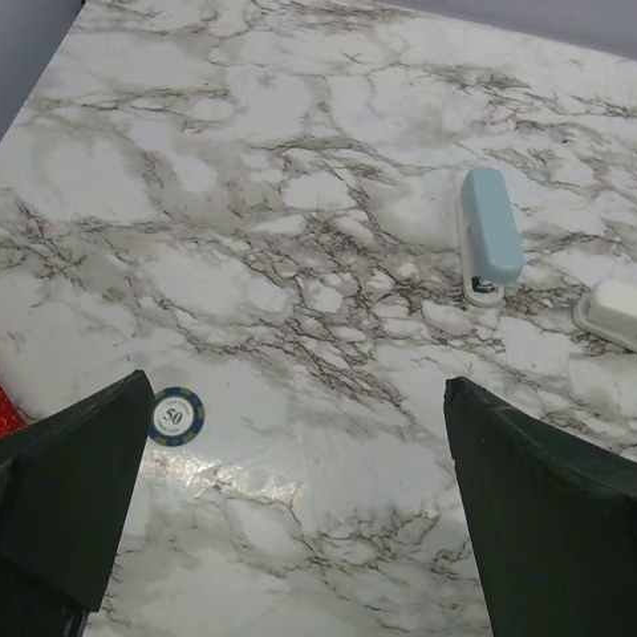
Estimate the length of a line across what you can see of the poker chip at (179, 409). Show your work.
Physical span ≈ 3.8 cm
Opposite edges: (173, 445), (183, 388)
Apparent span = √((183 - 173)² + (445 - 388)²) = 58 px
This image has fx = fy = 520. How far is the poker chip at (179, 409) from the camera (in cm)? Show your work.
Depth = focal length × physical span / apparent span = 520 × 3.8 / 58 = 34.1 cm
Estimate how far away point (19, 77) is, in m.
0.458
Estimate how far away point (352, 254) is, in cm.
40.6
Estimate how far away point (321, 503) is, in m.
0.331
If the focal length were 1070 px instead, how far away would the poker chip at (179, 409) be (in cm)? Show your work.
Depth = focal length × physical span / apparent span = 1070 × 3.8 / 58 = 70.1 cm
